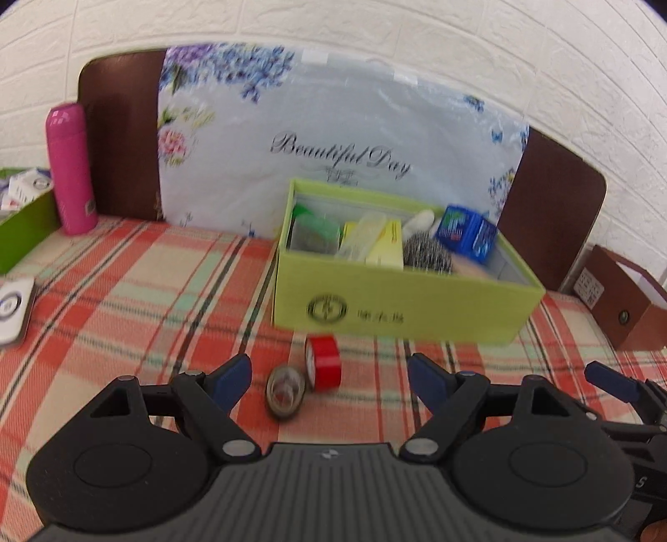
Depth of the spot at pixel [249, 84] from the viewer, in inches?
about 11.8 inches
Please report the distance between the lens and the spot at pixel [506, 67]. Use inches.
about 11.3 inches
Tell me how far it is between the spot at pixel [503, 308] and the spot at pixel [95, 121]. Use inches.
about 22.9 inches
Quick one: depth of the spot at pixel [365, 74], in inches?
about 11.6 inches
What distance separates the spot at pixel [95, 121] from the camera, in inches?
about 12.1 inches
